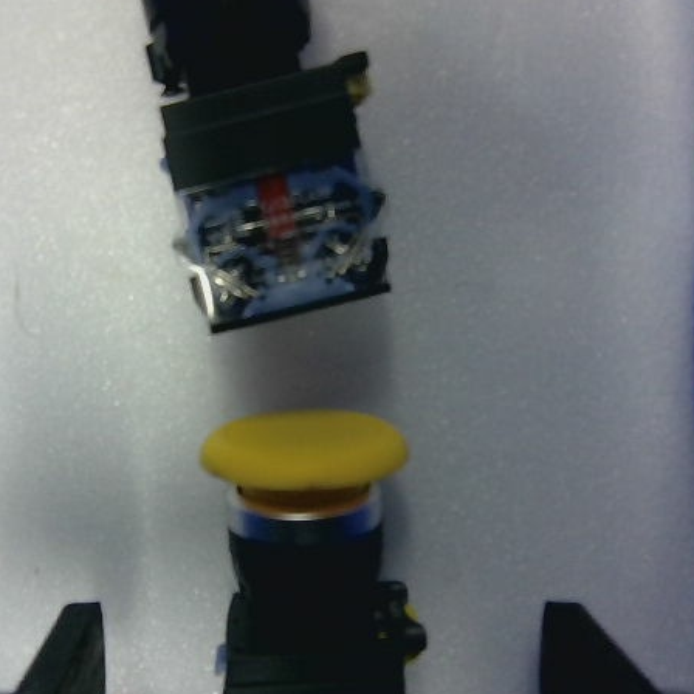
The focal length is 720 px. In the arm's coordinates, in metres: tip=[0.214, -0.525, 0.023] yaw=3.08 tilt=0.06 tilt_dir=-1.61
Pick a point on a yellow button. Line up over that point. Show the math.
Yellow button: pixel (295, 450)
Where the gripper would land: (329, 616)
Offset right in the picture ~ -0.007 m
Offset up in the picture ~ 0.043 m
Picture right, in the arm's axes = (cos(yaw), sin(yaw)) = (cos(3.08), sin(3.08)) = (-0.998, 0.062)
Picture up, in the arm's axes = (-sin(yaw), cos(yaw)) = (-0.062, -0.998)
Move = offset right * picture right + offset up * picture up = -0.007 * (-0.998, 0.062) + 0.043 * (-0.062, -0.998) = (0.004, -0.043) m
Target = tip + move = (0.214, -0.525) + (0.004, -0.043) = (0.218, -0.568) m
Distance to move = sqrt(0.004**2 + (-0.043)**2) = 0.043 m
Already lined up (within 0.02 m)? 0.043 >= 0.02, so no
